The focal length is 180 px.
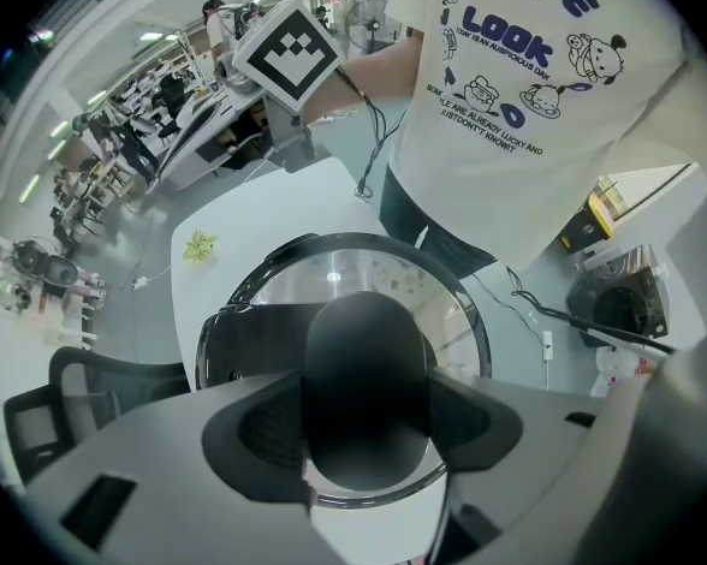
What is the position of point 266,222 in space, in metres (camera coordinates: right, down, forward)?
(-0.232, -0.156, 0.448)

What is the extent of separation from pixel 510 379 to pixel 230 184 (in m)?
3.062

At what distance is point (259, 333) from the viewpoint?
0.124 metres

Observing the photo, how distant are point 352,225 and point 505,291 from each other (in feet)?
4.183

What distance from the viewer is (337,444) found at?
0.279 ft

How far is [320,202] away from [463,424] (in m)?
0.515

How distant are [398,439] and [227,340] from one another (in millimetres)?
137

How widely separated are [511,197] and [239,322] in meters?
0.370

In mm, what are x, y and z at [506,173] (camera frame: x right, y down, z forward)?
(219, -158, 188)

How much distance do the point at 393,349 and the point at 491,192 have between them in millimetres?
293

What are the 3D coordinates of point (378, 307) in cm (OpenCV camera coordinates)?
(1.4, 1.4, 10.1)

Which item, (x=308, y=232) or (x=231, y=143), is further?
(x=308, y=232)

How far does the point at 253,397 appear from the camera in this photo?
66 millimetres

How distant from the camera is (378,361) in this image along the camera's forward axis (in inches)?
3.73

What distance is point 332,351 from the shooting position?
97 mm

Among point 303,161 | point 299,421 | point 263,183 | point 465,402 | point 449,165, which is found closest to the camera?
point 465,402

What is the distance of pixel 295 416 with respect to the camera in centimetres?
8.4

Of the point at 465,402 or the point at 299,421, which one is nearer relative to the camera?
the point at 465,402

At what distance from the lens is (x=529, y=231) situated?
218 millimetres

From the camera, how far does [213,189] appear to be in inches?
66.12

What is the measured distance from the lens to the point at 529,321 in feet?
3.266

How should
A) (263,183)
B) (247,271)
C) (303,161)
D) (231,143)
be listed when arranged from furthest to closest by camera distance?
(263,183) > (247,271) > (303,161) > (231,143)

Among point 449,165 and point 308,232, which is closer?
point 449,165
